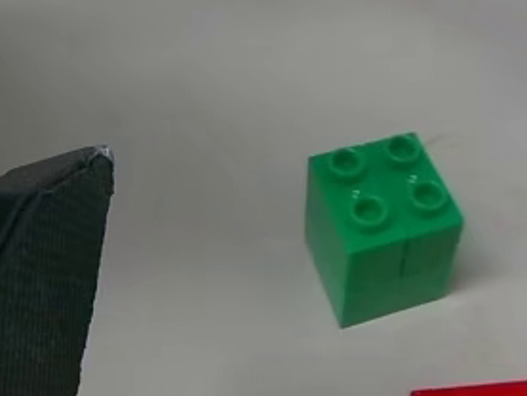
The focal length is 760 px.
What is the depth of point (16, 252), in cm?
7.0
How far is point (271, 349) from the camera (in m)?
0.19
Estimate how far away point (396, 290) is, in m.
0.19
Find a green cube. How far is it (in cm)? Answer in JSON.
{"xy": [383, 221], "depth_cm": 17.7}
